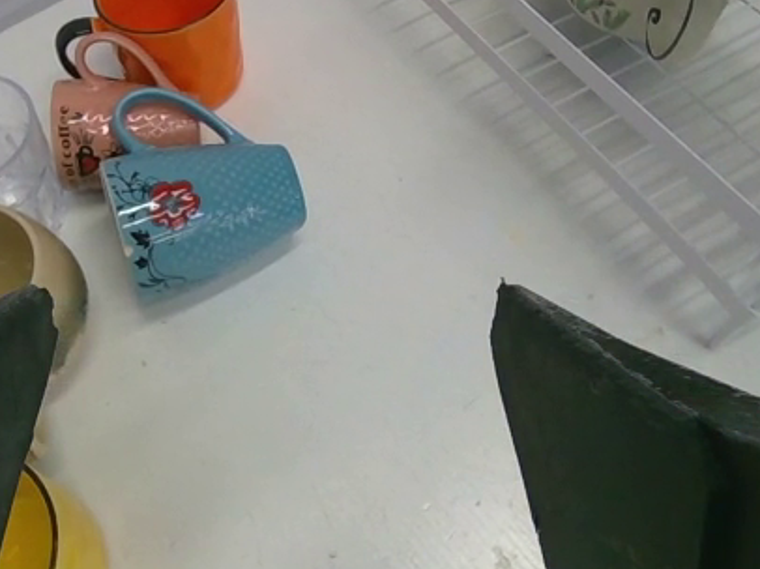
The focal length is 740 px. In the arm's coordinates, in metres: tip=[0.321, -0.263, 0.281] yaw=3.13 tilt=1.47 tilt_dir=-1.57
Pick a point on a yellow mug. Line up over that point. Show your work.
Yellow mug: at (58, 560)
Going straight down, the gripper lands at: (311, 538)
Gap right in the picture ≈ -0.099 m
Gap up in the picture ≈ -0.023 m
Picture right, in the arm's axes = (cos(yaw), sin(yaw)) = (cos(3.13), sin(3.13)) = (-1.000, 0.012)
Picture up, in the arm's axes = (-sin(yaw), cos(yaw)) = (-0.012, -1.000)
Move = gap right × picture right + gap up × picture up = -0.099 × (-1.000, 0.012) + (-0.023) × (-0.012, -1.000) = (0.099, 0.022) m
Goal = tip + move = (0.321, -0.263) + (0.099, 0.022) = (0.420, -0.241) m
Distance to move = √(0.099² + 0.022²) = 0.101 m
Lined up before moving (within 0.02 m)? 0.101 ≥ 0.02, so no
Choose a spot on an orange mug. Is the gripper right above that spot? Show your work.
Orange mug: at (165, 8)
Going straight down, the gripper lands at: (311, 538)
Gap right in the picture ≈ -0.095 m
Gap up in the picture ≈ 0.330 m
Picture right, in the arm's axes = (cos(yaw), sin(yaw)) = (cos(3.13), sin(3.13)) = (-1.000, 0.012)
Picture up, in the arm's axes = (-sin(yaw), cos(yaw)) = (-0.012, -1.000)
Move = gap right × picture right + gap up × picture up = -0.095 × (-1.000, 0.012) + 0.330 × (-0.012, -1.000) = (0.091, -0.331) m
Goal = tip + move = (0.321, -0.263) + (0.091, -0.331) = (0.412, -0.594) m
Distance to move = √(0.091² + (-0.331)²) = 0.343 m
Lined up (within 0.02 m)? 0.343 ≥ 0.02, so no
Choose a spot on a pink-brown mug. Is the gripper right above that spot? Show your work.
Pink-brown mug: at (90, 120)
Going straight down, the gripper lands at: (311, 538)
Gap right in the picture ≈ -0.125 m
Gap up in the picture ≈ 0.216 m
Picture right, in the arm's axes = (cos(yaw), sin(yaw)) = (cos(3.13), sin(3.13)) = (-1.000, 0.012)
Picture up, in the arm's axes = (-sin(yaw), cos(yaw)) = (-0.012, -1.000)
Move = gap right × picture right + gap up × picture up = -0.125 × (-1.000, 0.012) + 0.216 × (-0.012, -1.000) = (0.122, -0.217) m
Goal = tip + move = (0.321, -0.263) + (0.122, -0.217) = (0.443, -0.480) m
Distance to move = √(0.122² + (-0.217)²) = 0.249 m
Lined up (within 0.02 m)? 0.249 ≥ 0.02, so no
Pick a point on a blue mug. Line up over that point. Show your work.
Blue mug: at (208, 204)
Going straight down, the gripper lands at: (311, 538)
Gap right in the picture ≈ -0.051 m
Gap up in the picture ≈ 0.150 m
Picture right, in the arm's axes = (cos(yaw), sin(yaw)) = (cos(3.13), sin(3.13)) = (-1.000, 0.012)
Picture up, in the arm's axes = (-sin(yaw), cos(yaw)) = (-0.012, -1.000)
Move = gap right × picture right + gap up × picture up = -0.051 × (-1.000, 0.012) + 0.150 × (-0.012, -1.000) = (0.049, -0.151) m
Goal = tip + move = (0.321, -0.263) + (0.049, -0.151) = (0.370, -0.414) m
Distance to move = √(0.049² + (-0.151)²) = 0.159 m
Lined up before moving (within 0.02 m)? 0.159 ≥ 0.02, so no
